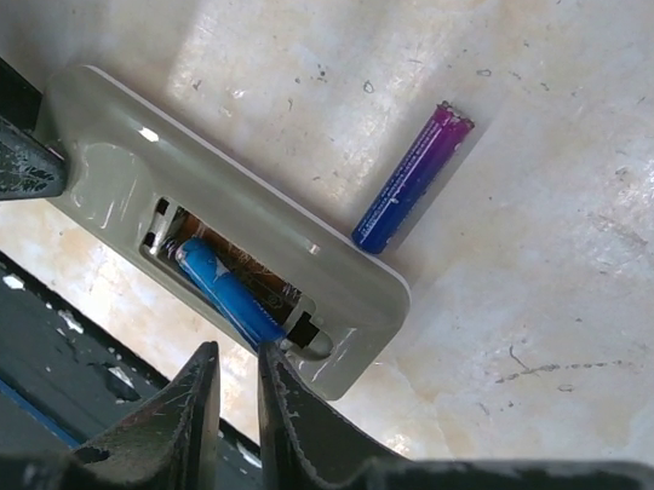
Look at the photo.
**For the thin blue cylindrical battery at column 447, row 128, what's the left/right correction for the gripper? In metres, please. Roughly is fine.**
0.05m to the right

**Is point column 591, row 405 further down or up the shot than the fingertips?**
down

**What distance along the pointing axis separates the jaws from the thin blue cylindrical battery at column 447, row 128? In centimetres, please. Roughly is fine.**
approximately 3cm

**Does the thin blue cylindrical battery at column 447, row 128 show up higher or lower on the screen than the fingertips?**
higher

